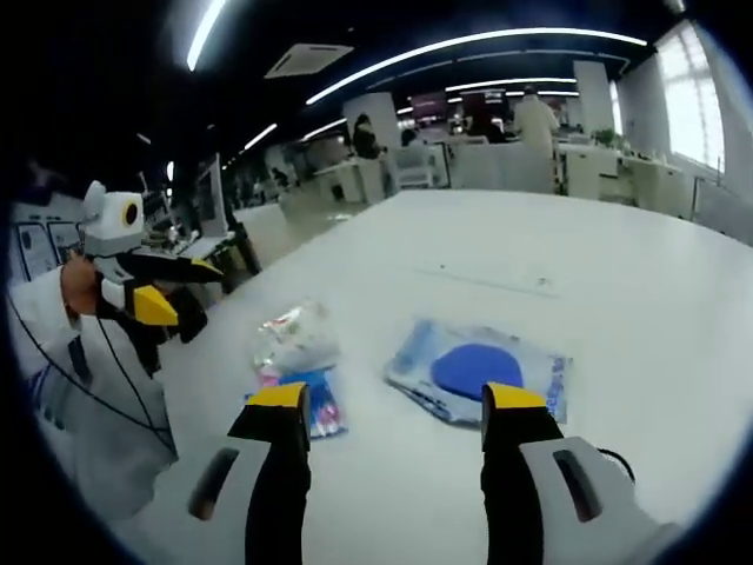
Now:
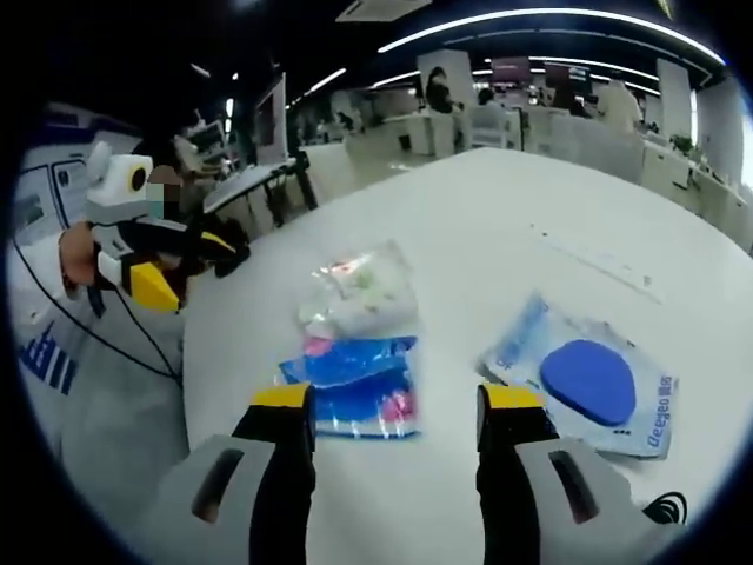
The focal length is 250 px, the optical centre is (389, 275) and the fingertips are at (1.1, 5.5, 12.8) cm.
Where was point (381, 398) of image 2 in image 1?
[317, 409]
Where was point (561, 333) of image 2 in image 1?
[446, 342]
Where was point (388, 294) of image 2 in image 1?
[311, 335]
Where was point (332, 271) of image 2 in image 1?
[271, 325]
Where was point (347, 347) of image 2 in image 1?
[290, 379]
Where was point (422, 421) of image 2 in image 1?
[348, 422]
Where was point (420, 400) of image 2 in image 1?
[344, 406]
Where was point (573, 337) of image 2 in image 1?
[457, 343]
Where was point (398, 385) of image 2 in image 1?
[326, 397]
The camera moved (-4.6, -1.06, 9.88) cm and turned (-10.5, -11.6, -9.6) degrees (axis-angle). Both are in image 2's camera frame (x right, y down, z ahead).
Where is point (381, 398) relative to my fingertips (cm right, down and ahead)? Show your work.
Match in image 1: (317, 409)
Lens distortion: too large to triangulate
Depth: about 20.2 cm
Right of the camera: about -0.7 cm
Down from the camera: about 11.0 cm
From the fingertips = (right, down, depth) - fingertips = (-0.7, 11.0, 20.2) - (1.1, 5.5, 12.8) = (-1.8, 5.5, 7.4) cm
Would closing now pinch that exact spot? no
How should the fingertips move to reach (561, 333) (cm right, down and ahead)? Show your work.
Match in image 1: (446, 342)
Lens distortion: too large to triangulate
Depth: about 20.2 cm
Right of the camera: about 17.3 cm
Down from the camera: about 5.9 cm
From the fingertips = (right, down, depth) - fingertips = (17.3, 5.9, 20.2) - (1.1, 5.5, 12.8) = (16.2, 0.4, 7.4) cm
Would closing now pinch that exact spot? no
